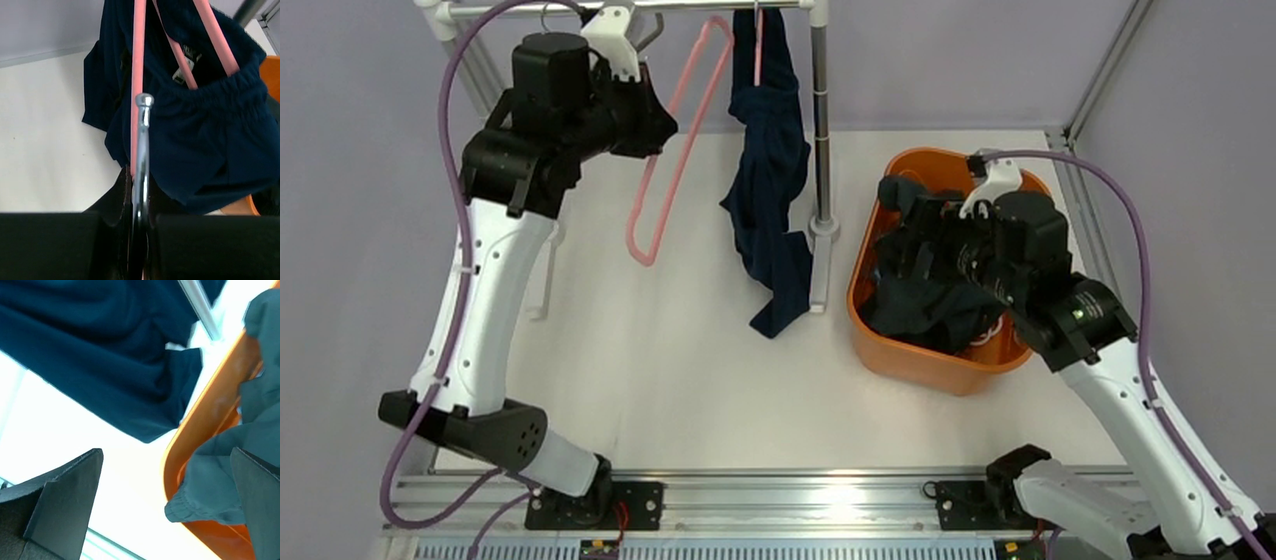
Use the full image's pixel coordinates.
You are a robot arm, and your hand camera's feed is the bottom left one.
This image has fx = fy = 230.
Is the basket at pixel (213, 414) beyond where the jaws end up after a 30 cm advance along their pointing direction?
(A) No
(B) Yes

(A)

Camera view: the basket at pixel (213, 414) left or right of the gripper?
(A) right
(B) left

(A)

